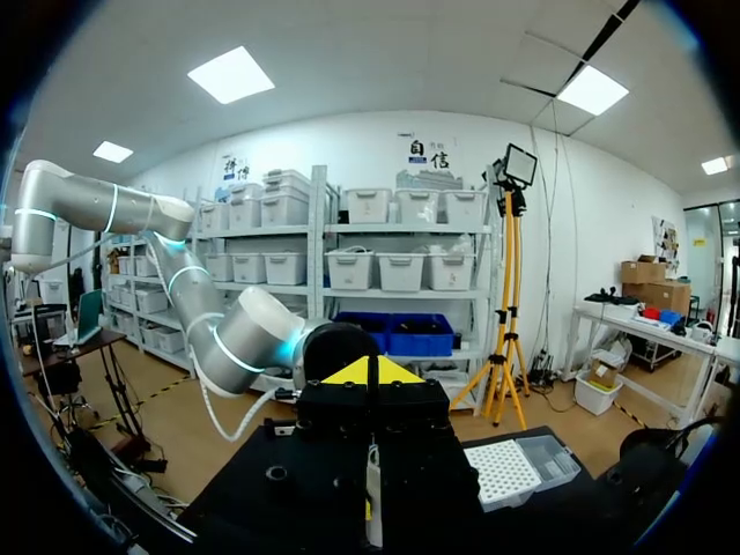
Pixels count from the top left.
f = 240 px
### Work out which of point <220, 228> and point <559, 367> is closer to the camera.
point <220, 228>

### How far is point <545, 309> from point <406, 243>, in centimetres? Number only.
152

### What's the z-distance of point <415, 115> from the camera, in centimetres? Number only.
200

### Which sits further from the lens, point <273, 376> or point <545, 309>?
point <545, 309>

